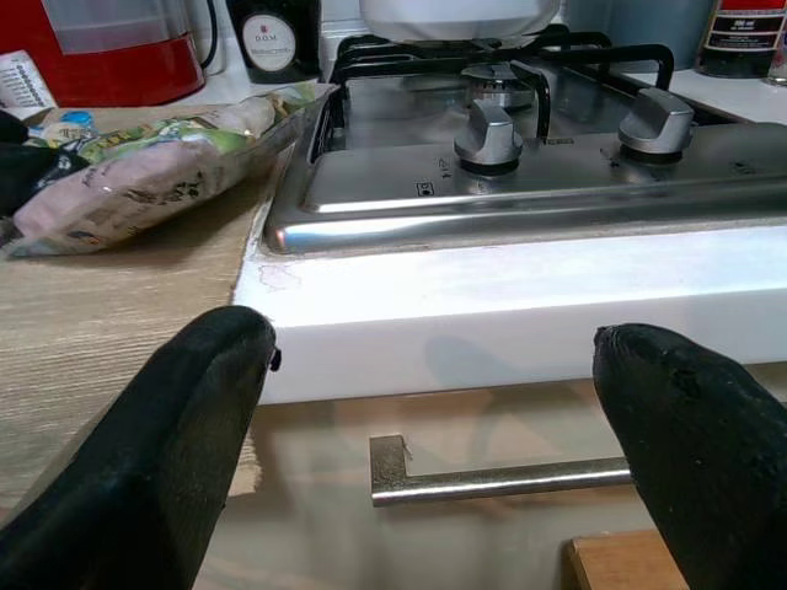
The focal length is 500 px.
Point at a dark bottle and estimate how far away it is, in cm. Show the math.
Location: (277, 31)
Endpoints: (239, 41), (317, 41)
Span in pixels = 317 − 239 = 78 px
True span ≈ 8.3 cm
Depth = focal length × true span ÷ span in pixels = 500 × 8.3 ÷ 78 = 53.2 cm
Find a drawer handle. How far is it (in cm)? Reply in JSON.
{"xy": [395, 486], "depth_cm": 21.1}
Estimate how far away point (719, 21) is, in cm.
45.2
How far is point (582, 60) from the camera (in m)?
0.335
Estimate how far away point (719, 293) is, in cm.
16.6
